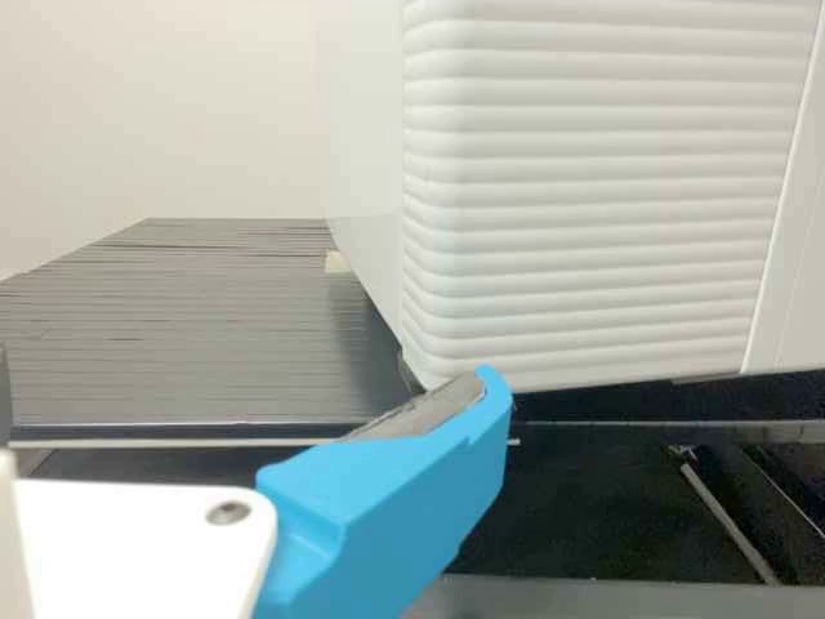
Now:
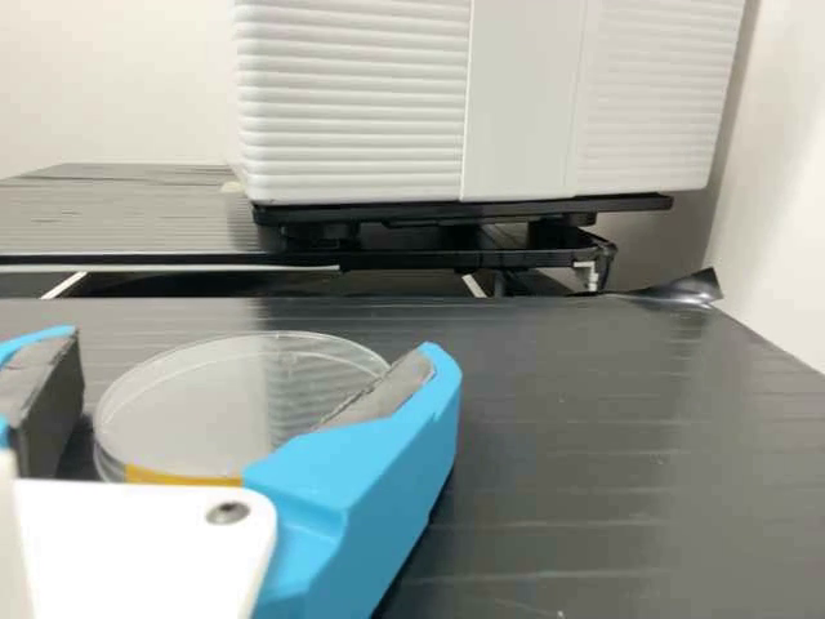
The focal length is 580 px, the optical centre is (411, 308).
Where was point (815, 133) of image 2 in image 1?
out of view
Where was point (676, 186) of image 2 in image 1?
out of view
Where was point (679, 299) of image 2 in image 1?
out of view
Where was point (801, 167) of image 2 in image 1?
out of view
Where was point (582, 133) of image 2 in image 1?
out of view
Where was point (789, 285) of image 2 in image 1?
out of view
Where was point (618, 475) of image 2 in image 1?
out of view
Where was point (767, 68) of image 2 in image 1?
out of view
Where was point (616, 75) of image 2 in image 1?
out of view
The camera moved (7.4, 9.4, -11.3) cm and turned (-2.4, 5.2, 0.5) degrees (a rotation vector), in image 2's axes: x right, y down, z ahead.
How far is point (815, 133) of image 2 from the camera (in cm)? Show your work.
Same point in image 1: out of view, so can't triangulate
Estimated depth ~ 34.0 cm
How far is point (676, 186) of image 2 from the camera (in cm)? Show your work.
Same point in image 1: out of view, so can't triangulate
Estimated depth ~ 39.4 cm
